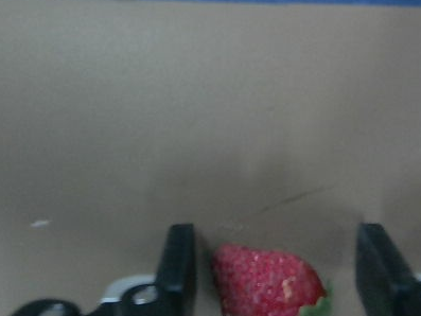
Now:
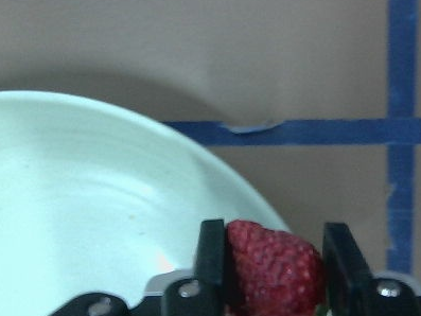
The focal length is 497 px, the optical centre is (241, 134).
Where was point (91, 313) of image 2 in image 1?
on the gripper
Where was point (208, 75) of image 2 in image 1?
out of view
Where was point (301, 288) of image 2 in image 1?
moved
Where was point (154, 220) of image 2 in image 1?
out of view
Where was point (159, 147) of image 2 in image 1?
out of view
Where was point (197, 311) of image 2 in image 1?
on the gripper
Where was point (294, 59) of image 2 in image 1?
out of view
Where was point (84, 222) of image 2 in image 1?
out of view
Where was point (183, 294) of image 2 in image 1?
on the gripper
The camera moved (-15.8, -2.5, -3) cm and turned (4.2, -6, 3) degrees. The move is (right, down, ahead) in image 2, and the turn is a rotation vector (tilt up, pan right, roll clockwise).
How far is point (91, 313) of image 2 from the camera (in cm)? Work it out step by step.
Match in image 1: it moves with the camera, so can't triangulate
Depth by eye ~ 10.5 cm
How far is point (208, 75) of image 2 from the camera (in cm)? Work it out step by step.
Match in image 1: out of view, so can't triangulate
Depth by eye ~ 17.6 cm
